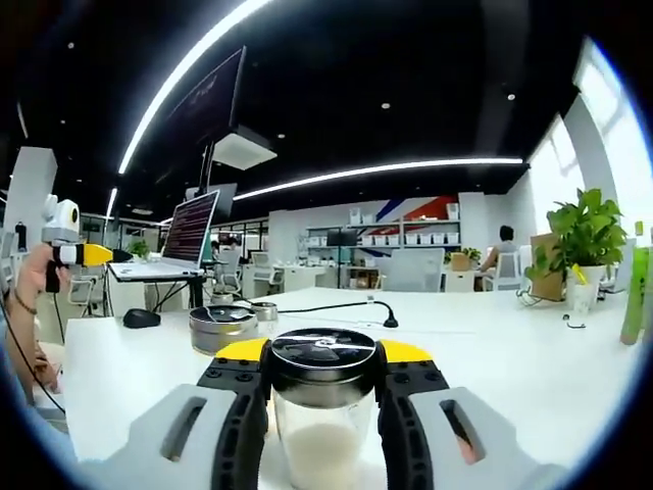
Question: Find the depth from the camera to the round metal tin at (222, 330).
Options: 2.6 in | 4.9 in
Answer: 4.9 in

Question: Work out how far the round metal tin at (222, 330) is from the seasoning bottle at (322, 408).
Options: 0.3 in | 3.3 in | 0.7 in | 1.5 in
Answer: 3.3 in

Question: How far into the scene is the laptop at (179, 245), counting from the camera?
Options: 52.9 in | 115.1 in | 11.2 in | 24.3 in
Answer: 24.3 in

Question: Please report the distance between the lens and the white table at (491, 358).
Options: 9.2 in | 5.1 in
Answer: 9.2 in

